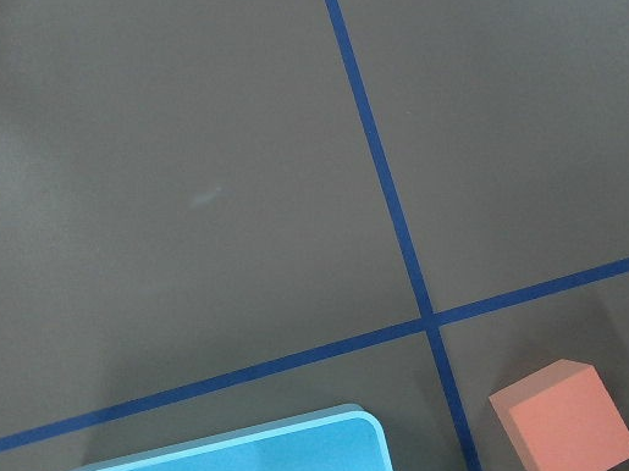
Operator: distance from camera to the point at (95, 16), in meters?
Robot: 0.484 m
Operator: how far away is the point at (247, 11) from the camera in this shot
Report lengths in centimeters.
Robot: 47.5 cm
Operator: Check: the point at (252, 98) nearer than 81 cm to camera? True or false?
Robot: true
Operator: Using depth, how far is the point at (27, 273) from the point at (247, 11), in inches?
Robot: 10.9 in
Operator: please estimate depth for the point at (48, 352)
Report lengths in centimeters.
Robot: 44.7 cm
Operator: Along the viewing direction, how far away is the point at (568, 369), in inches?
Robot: 15.0 in
